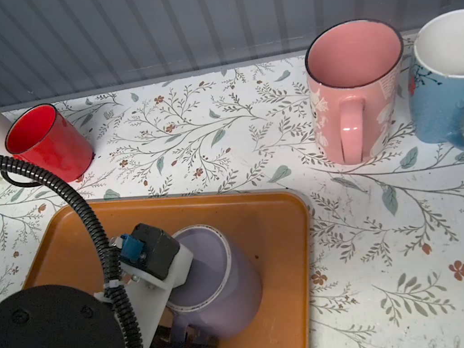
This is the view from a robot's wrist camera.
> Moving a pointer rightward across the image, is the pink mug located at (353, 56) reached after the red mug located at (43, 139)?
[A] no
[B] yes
[B] yes
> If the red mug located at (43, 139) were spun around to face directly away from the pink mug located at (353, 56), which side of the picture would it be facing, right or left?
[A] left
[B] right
[A] left
